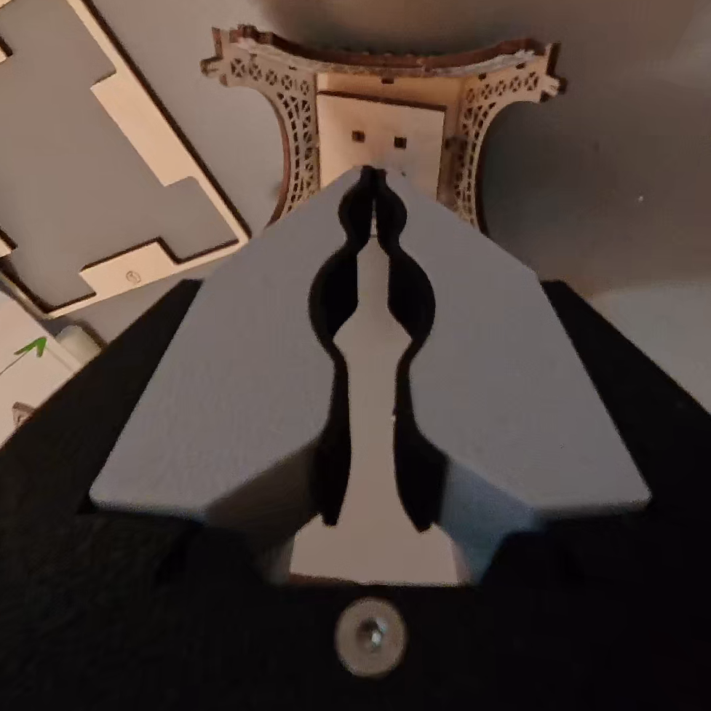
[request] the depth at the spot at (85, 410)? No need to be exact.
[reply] 0.08 meters
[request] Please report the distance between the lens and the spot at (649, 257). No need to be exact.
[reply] 0.17 meters
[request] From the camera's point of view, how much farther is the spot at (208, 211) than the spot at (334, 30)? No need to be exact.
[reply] 0.04 meters
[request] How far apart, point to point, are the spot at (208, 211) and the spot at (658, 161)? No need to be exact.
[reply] 0.13 meters
